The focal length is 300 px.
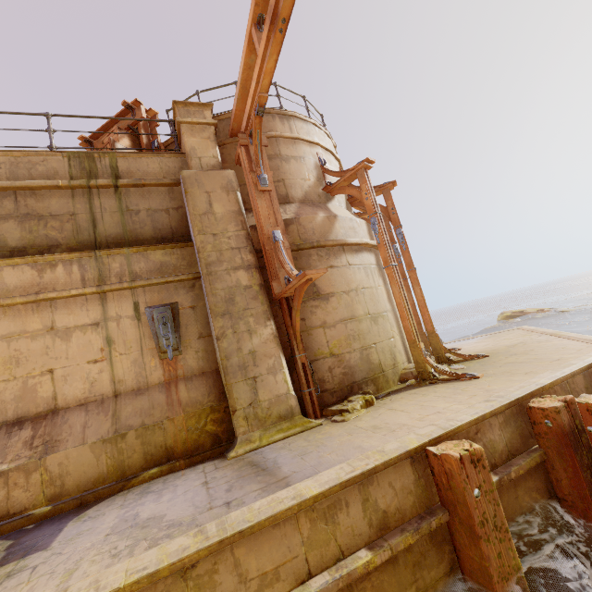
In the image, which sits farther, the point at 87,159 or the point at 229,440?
the point at 87,159

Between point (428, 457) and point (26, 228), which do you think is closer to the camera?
point (428, 457)

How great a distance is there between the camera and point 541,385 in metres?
4.12

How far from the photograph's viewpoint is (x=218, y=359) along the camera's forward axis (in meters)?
5.24

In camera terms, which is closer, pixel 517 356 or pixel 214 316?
pixel 214 316

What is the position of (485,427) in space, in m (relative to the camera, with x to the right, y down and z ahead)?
(2.34, 1.63, 3.66)

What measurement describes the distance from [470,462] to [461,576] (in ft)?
4.25

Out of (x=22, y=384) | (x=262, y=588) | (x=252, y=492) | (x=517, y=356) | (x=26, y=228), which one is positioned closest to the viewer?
(x=262, y=588)

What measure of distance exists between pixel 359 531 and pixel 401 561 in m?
0.57

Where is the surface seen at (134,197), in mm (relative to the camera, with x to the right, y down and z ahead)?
(-3182, -1942, 5836)

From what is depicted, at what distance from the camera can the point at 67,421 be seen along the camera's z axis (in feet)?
14.5

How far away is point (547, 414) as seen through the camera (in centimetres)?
364

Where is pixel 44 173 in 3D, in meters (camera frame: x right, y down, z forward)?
(-4.58, -2.23, 5.39)

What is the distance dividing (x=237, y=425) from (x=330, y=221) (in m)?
4.55

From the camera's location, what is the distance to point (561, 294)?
66.7m

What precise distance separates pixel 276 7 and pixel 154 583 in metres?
6.27

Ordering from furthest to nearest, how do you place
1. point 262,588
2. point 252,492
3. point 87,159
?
point 87,159
point 252,492
point 262,588

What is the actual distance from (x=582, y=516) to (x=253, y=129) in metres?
7.33

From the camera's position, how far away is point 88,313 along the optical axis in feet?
16.2

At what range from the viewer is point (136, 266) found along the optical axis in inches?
211

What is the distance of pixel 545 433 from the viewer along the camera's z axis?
146 inches

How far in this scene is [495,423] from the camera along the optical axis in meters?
3.73

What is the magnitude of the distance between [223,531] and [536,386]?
434 centimetres
